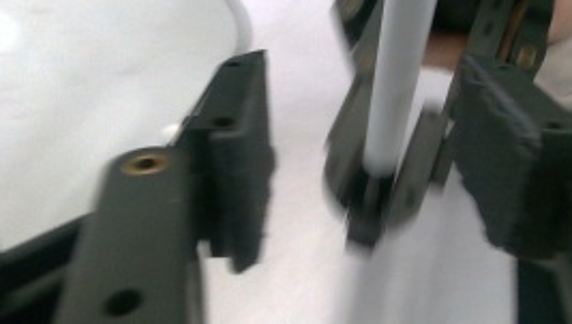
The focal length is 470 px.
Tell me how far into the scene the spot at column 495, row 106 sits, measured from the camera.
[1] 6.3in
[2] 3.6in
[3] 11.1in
2
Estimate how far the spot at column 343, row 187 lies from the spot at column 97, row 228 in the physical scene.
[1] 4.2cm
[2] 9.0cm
2
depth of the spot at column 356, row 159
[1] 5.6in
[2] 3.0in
1
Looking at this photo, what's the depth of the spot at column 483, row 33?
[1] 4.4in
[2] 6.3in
2
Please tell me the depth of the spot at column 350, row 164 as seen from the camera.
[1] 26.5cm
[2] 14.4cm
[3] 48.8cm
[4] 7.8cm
2
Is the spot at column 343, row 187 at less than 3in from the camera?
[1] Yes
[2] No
2
